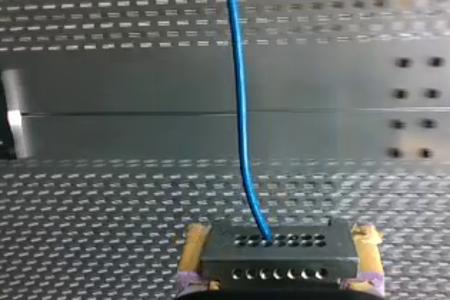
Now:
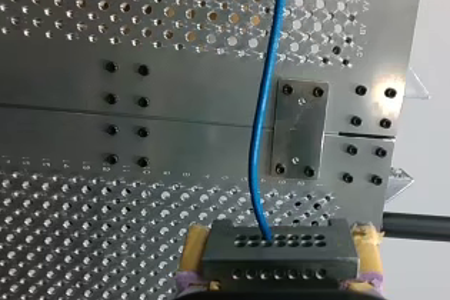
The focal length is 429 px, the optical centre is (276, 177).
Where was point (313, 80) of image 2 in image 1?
out of view
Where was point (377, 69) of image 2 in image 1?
out of view
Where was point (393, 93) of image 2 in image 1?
out of view
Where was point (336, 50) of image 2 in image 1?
out of view
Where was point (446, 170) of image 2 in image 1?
out of view
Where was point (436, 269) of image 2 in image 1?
out of view
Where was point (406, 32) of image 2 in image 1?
out of view
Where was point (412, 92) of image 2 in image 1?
out of view
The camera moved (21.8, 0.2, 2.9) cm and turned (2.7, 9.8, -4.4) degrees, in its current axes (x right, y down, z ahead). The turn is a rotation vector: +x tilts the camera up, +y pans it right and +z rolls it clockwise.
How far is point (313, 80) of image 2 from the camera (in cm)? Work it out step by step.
Match in image 1: out of view, so can't triangulate
Depth by eye ≈ 42.0 cm
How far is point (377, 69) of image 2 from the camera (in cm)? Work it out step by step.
Match in image 1: out of view, so can't triangulate
Depth by eye ≈ 42.1 cm
